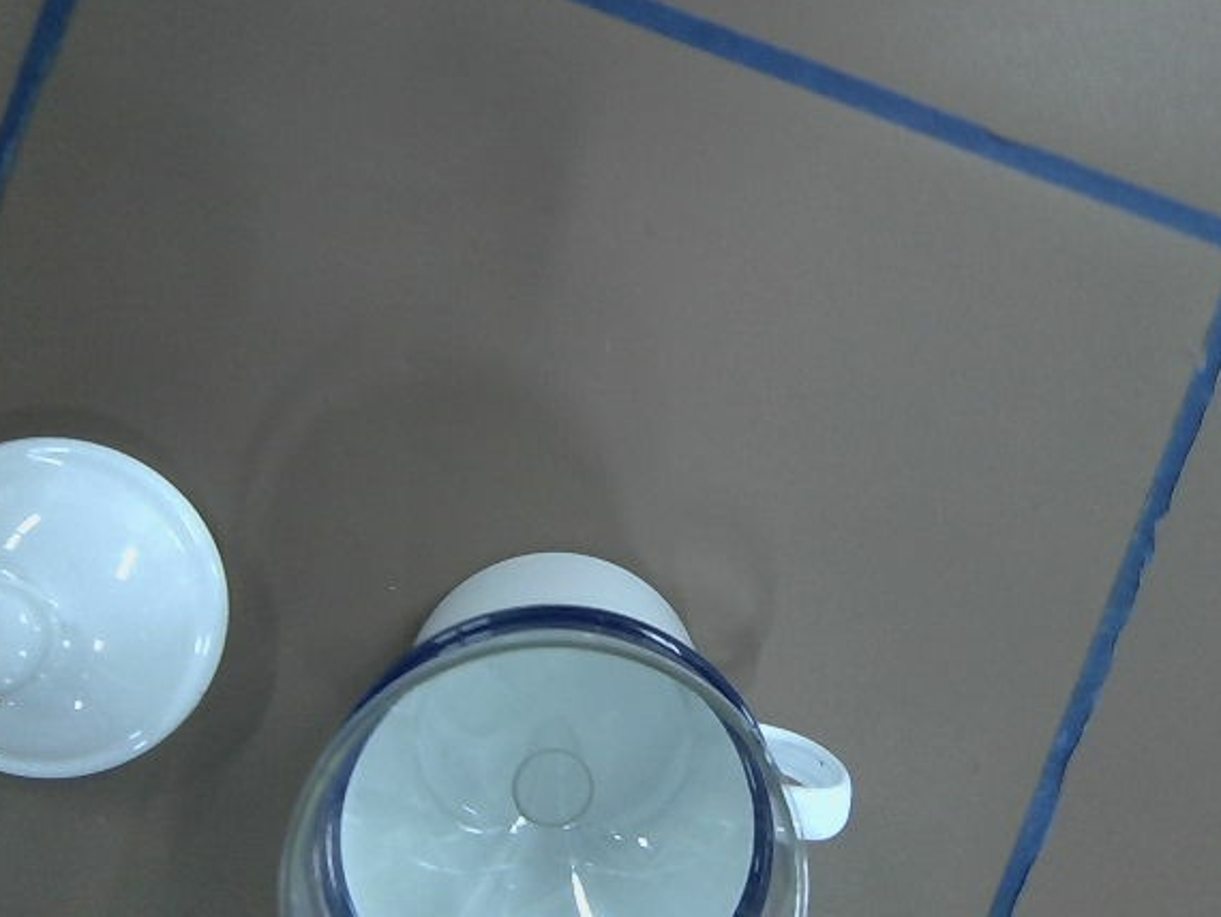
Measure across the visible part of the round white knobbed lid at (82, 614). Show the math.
True size ~ 10.3 cm
Opposite edges: (82, 442), (82, 774)
Size in the image = 774 - 442 = 332 px
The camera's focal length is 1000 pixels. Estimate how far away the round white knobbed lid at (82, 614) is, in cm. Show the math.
Distance from the camera = focal length * true size / size in the image = 1000 * 10.3 / 332 = 31.0 cm
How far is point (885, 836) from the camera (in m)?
0.340
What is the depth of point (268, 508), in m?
0.322
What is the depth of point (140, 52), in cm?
31.1
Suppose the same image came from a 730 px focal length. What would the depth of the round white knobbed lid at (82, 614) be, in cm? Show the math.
Distance from the camera = focal length * true size / size in the image = 730 * 10.3 / 332 = 22.6 cm
